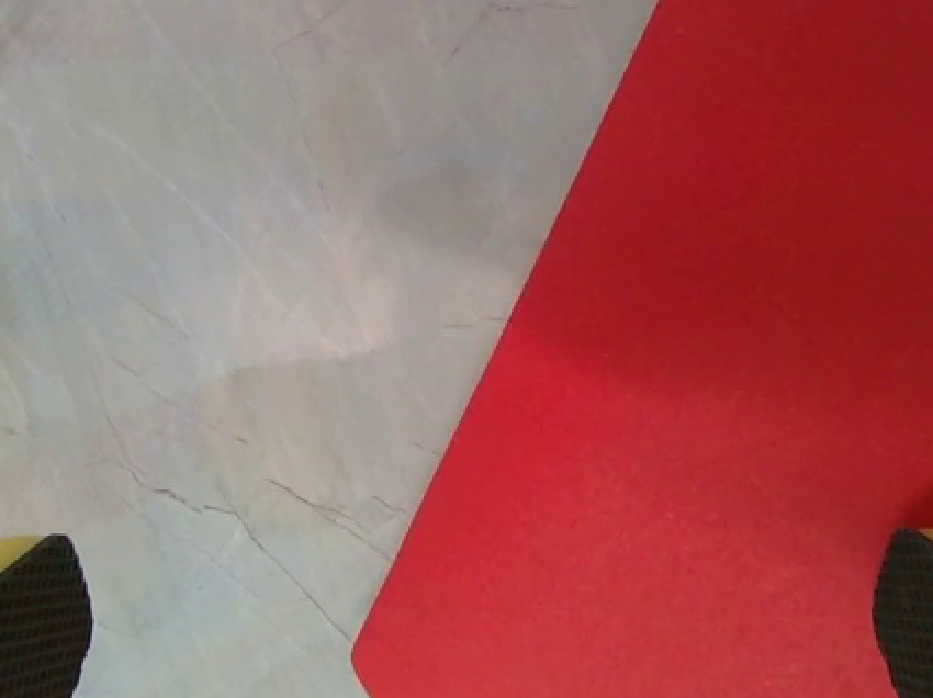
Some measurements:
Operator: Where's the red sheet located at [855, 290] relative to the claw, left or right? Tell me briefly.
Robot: Going by the photo, right.
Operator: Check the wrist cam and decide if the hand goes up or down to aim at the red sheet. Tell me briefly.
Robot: Should be up.
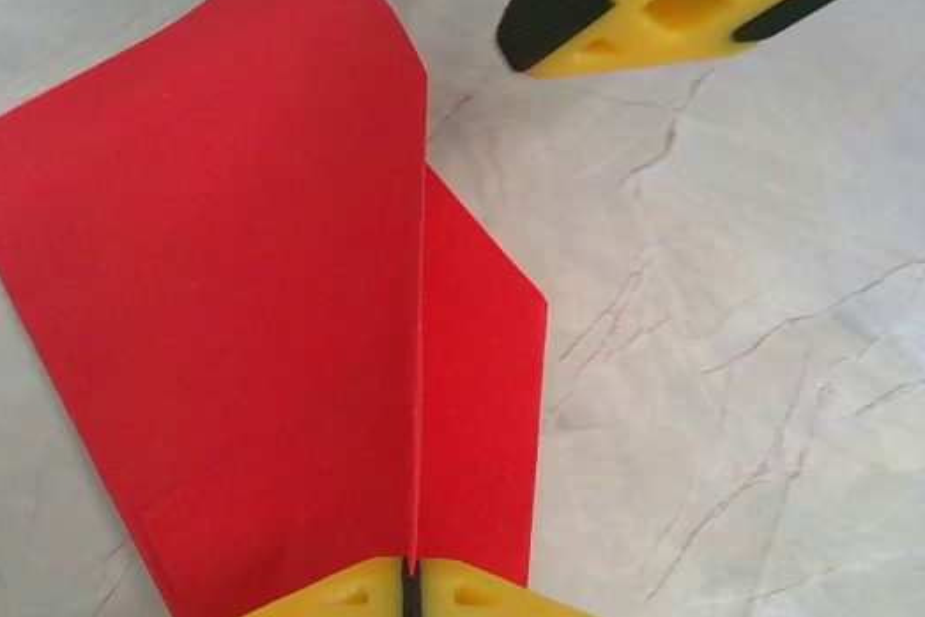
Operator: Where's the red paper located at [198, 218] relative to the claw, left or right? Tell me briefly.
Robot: Going by the photo, left.
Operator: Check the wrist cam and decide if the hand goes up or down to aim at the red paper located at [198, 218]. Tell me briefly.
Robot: Should be up.
